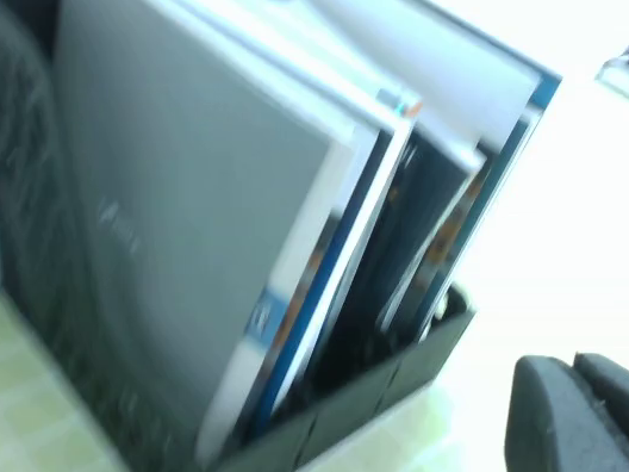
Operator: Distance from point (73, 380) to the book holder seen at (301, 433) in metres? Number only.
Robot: 0.191
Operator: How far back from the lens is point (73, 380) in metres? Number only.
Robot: 0.543
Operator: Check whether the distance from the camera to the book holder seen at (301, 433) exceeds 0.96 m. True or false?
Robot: false
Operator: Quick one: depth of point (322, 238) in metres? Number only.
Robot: 0.359
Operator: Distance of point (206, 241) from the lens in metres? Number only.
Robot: 0.395
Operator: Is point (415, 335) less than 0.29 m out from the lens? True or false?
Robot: false
